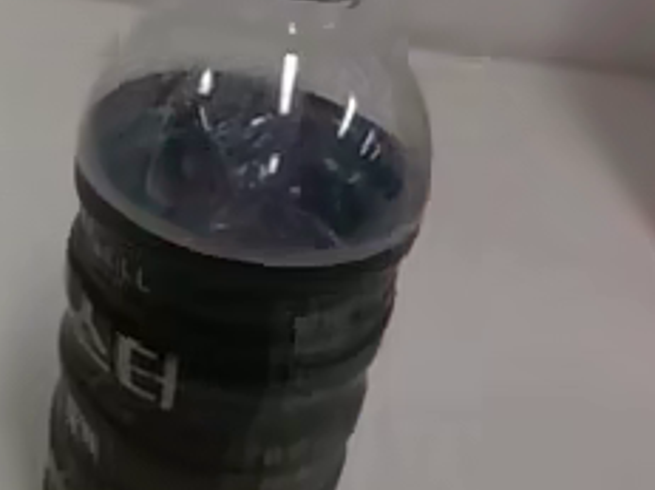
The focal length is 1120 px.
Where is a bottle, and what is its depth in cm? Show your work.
Location: (236, 293)
Edge pixels: (75, 176), (395, 276)
Apparent size = sqrt((395 - 75)**2 + (276 - 176)**2) = 335 px
Real size ~ 6.4 cm
Depth = focal length * real size / apparent size = 1120 * 6.4 / 335 = 21.4 cm
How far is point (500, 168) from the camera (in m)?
0.488
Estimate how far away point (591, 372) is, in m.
0.379
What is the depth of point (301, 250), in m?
0.197
